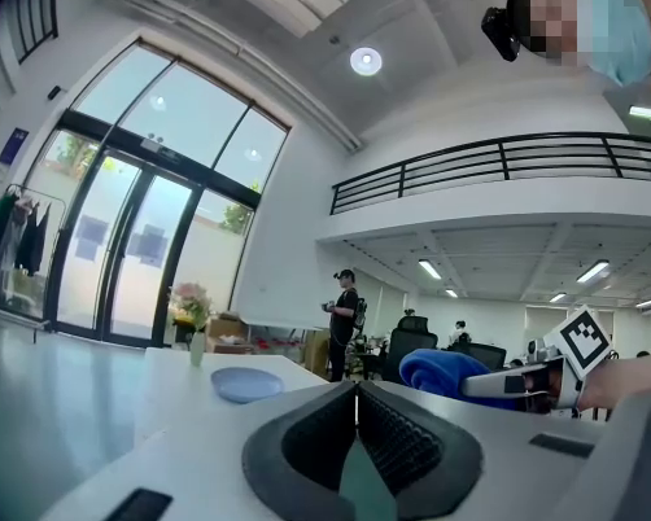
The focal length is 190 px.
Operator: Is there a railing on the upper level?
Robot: Yes, a black railing runs along the upper level.
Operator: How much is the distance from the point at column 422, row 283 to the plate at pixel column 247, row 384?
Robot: ~6.04 m.
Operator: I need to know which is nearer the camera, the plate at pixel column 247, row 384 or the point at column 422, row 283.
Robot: The plate at pixel column 247, row 384.
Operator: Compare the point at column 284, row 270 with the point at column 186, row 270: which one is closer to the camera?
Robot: The point at column 186, row 270.
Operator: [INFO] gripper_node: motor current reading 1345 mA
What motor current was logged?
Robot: The logged motor current was 1345 mA.
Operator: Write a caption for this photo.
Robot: A gripper's view across a white table in a bright, high-ceilinged room with tall glass doors.
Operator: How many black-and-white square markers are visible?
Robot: There is one black-and-white square marker, on the device near the wrist.
